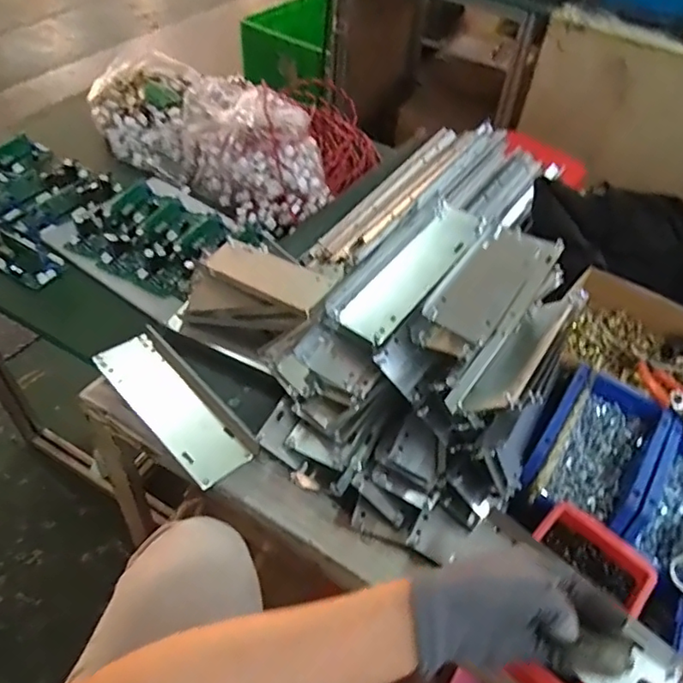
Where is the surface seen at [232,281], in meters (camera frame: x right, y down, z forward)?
(-0.126, -0.069, 0.673)

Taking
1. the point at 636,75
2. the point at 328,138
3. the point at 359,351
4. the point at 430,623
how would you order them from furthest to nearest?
the point at 636,75 > the point at 328,138 > the point at 359,351 > the point at 430,623

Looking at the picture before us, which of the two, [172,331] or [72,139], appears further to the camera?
[72,139]

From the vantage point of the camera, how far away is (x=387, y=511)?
534 millimetres

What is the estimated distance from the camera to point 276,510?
1.778ft

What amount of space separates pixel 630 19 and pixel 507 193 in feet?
3.485

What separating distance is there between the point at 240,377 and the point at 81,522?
854 millimetres

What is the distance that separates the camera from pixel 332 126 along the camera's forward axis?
3.554 feet

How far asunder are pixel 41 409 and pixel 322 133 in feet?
3.518

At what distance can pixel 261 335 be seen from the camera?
0.657 metres

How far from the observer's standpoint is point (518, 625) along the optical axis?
359mm

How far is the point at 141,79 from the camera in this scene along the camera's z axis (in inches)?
43.77

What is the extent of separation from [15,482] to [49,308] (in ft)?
2.337

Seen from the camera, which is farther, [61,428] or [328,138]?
[61,428]

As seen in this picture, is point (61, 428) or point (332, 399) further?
point (61, 428)

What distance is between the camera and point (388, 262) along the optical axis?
565mm

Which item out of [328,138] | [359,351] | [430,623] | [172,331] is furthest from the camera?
[328,138]

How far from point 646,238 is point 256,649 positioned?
2.281ft

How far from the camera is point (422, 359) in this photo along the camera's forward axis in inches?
21.11

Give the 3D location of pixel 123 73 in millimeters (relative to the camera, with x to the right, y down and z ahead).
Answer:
(-404, -499, 1099)

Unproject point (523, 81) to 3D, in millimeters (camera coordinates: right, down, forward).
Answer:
(559, -794, 1750)

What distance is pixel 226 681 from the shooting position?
33.4 cm

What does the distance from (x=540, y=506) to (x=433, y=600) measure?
0.226 meters
